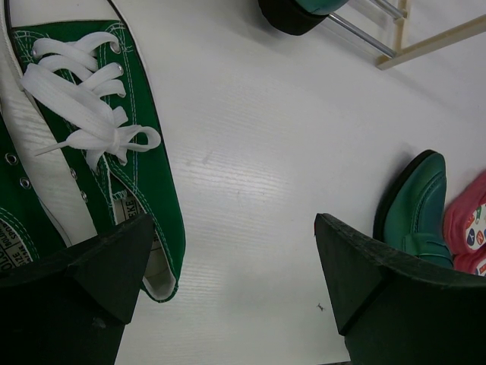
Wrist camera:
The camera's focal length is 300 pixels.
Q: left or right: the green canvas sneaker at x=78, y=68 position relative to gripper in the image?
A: left
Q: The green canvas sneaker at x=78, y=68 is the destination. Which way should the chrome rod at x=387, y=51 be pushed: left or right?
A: left
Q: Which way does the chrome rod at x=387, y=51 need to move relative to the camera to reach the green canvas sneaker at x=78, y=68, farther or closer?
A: closer
